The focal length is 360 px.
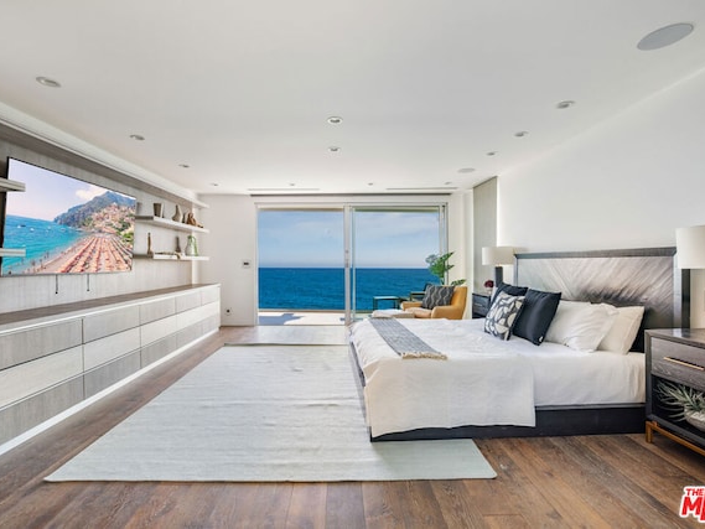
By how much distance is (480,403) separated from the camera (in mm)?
2425

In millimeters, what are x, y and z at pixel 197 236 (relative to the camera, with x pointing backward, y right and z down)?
(-6618, -2914, -534)

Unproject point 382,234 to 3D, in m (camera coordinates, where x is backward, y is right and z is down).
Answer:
(-8.44, 0.69, -0.70)

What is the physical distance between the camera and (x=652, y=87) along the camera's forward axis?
8.88 feet

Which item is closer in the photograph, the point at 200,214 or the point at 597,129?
the point at 597,129

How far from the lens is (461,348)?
2.80 meters

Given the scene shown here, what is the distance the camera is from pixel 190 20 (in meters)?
1.84

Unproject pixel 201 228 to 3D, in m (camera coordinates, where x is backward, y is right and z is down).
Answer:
(-5.99, -2.57, -0.61)

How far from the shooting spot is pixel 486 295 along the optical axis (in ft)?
17.4

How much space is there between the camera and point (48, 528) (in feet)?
5.26

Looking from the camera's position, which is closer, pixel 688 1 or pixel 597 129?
pixel 688 1

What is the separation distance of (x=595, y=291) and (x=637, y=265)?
0.48 metres

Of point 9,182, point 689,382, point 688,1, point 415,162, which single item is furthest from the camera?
point 415,162

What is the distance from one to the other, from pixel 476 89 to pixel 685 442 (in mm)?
2608

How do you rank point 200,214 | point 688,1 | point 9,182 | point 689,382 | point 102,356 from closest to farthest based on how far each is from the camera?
point 688,1, point 689,382, point 9,182, point 102,356, point 200,214

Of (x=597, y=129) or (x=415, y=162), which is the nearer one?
(x=597, y=129)

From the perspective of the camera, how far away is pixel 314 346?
4.96 metres

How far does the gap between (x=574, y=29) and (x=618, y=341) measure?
7.15 ft

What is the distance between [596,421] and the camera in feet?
8.35

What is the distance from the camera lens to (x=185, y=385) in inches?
134

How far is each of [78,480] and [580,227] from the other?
4510mm

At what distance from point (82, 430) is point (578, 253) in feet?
14.9

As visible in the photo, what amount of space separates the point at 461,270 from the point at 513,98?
4.33m
